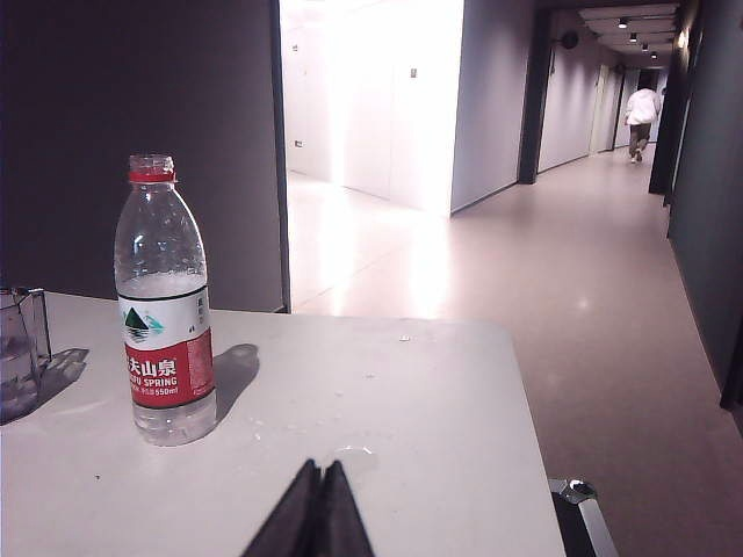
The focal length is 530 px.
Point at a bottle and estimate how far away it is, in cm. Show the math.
Position in the image: (158, 250)
Endpoints: (148, 154), (178, 445)
Size in pixels = √((178 - 148)² + (445 - 154)²) = 293 px
Physical size ≈ 23.0 cm
Depth = focal length × physical size / size in pixels = 530 × 23.0 / 293 = 41.6 cm
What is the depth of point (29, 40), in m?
1.356
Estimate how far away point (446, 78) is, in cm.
533.6
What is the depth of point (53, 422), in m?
0.457
